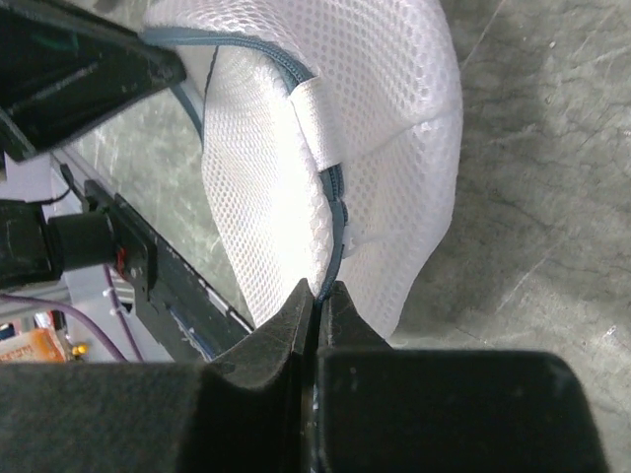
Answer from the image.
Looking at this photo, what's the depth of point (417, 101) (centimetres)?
13.7 cm.
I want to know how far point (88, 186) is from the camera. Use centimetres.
55.3 cm.
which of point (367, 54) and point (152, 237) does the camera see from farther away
Point (152, 237).
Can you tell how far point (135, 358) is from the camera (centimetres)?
55.2 cm.
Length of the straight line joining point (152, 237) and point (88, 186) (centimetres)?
17.2 cm.
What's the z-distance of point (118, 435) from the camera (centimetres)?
3.1 cm.
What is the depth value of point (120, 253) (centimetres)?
49.1 cm.
